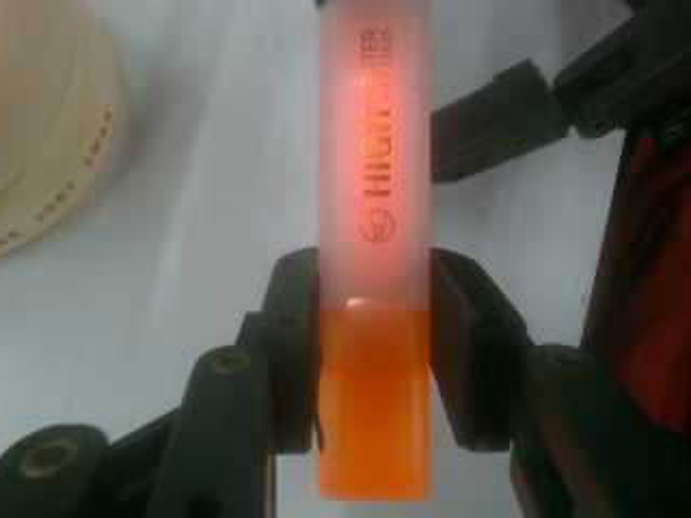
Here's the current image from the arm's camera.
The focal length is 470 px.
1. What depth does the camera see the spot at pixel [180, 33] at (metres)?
Roughly 0.16 m from the viewpoint.
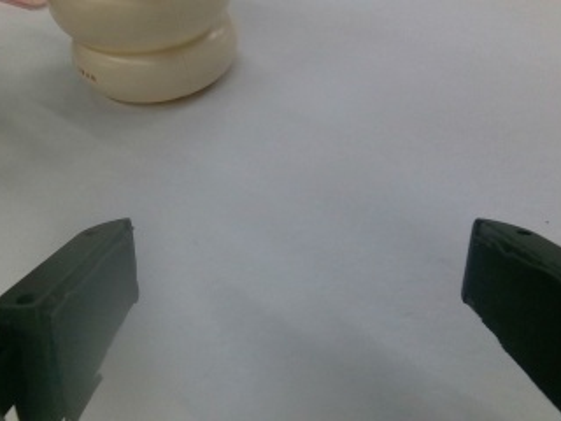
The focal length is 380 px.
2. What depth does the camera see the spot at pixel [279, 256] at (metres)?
Roughly 0.16 m from the viewpoint.
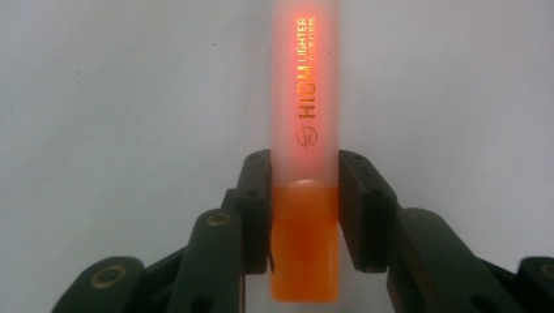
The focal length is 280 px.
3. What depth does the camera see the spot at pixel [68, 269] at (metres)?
Roughly 0.11 m from the viewpoint.
